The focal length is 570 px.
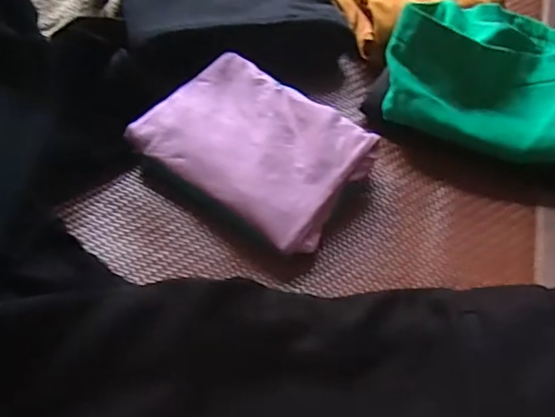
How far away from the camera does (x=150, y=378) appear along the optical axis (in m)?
0.478

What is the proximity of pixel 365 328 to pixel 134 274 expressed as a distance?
8.85 inches

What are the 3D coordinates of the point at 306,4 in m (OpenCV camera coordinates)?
(0.035, -0.248, 0.695)

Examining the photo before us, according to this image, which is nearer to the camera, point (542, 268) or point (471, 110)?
point (542, 268)

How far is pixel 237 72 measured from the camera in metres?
0.638

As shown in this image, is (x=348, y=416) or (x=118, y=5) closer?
(x=348, y=416)

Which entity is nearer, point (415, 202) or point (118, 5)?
point (415, 202)

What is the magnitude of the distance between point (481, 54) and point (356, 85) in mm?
160

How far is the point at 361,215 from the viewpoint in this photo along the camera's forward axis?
0.597 meters

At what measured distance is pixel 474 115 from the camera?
0.616 meters

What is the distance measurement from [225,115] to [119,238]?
16.9 centimetres

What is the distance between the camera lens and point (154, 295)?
492 mm

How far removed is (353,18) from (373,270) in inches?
13.11

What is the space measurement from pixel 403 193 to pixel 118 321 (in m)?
0.320

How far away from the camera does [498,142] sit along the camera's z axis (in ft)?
1.963

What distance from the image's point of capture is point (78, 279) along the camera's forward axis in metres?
0.494

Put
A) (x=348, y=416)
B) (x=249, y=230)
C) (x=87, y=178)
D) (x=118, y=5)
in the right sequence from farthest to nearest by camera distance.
(x=118, y=5)
(x=87, y=178)
(x=249, y=230)
(x=348, y=416)

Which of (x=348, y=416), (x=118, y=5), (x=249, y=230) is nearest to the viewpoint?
(x=348, y=416)

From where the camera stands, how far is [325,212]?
0.569 meters

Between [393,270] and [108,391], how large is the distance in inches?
11.17

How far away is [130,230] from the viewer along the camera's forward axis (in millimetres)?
577

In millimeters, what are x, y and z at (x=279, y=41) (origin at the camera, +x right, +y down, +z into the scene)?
(3, -234, 804)

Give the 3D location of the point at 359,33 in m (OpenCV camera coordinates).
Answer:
(0.100, -0.214, 0.701)
